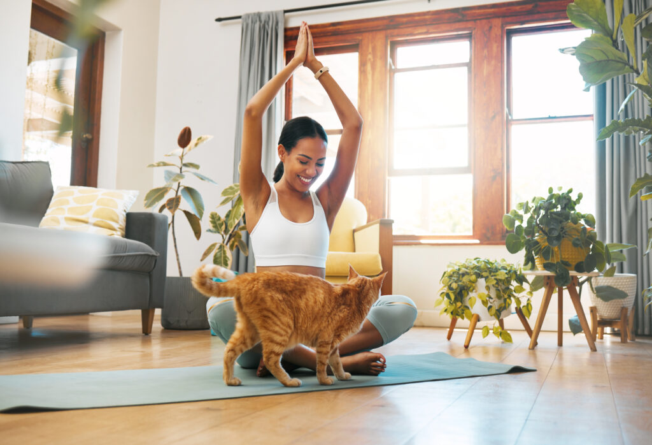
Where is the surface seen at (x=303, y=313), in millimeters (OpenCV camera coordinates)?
(-59, 240, 1479)

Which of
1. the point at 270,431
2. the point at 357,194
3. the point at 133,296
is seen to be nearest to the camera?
the point at 270,431

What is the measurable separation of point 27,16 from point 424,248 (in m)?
3.17

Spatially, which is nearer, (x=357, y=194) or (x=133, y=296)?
(x=133, y=296)

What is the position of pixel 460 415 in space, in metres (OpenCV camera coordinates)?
(0.30, 0.44, 1.27)

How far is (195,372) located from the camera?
1854 mm

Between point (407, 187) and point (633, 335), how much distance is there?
1.98 metres

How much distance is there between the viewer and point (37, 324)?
3732 mm

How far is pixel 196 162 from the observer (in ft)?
17.0

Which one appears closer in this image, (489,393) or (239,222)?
(489,393)

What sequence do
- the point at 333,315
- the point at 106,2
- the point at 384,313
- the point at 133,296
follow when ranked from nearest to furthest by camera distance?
1. the point at 106,2
2. the point at 333,315
3. the point at 384,313
4. the point at 133,296

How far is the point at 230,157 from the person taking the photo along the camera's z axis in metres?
5.04

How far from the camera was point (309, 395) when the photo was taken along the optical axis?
148cm

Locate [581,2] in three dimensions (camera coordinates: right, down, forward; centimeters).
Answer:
(98, -84, 216)

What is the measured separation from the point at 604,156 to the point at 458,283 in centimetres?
182

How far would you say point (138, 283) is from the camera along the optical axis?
315cm

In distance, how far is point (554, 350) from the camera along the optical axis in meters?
2.74

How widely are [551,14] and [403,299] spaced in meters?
3.28

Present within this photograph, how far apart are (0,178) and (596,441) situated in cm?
317

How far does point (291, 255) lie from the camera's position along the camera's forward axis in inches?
65.1

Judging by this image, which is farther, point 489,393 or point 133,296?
point 133,296

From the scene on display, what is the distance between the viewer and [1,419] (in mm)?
1184

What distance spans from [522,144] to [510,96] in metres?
0.40
